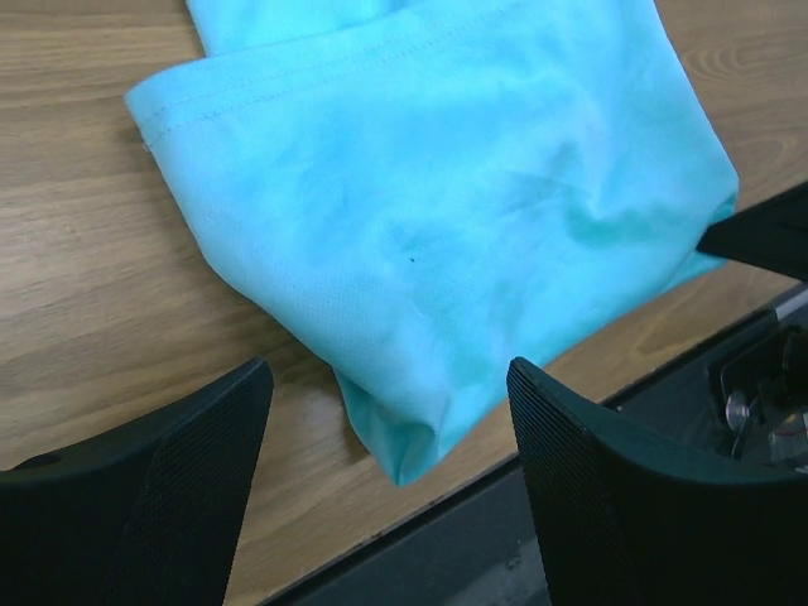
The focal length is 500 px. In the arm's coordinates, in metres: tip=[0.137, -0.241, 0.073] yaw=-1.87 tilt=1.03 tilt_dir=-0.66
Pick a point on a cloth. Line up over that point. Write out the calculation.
Cloth: pixel (445, 186)
Spot straight below the gripper: (350, 367)
Error right in the picture ~ 0.040 m
Error up in the picture ~ 0.070 m
Picture right, in the arm's axes = (cos(yaw), sin(yaw)) = (cos(-1.87), sin(-1.87)) = (-0.295, -0.956)
Picture up, in the arm's axes = (-sin(yaw), cos(yaw)) = (0.956, -0.295)
Move = error right * picture right + error up * picture up = 0.040 * (-0.295, -0.956) + 0.070 * (0.956, -0.295) = (0.055, -0.059) m
New position = tip + move = (0.137, -0.241) + (0.055, -0.059) = (0.192, -0.300) m
Distance to move = sqrt(0.055**2 + (-0.059)**2) = 0.081 m
Already lined up (within 0.02 m)? 0.081 >= 0.02, so no
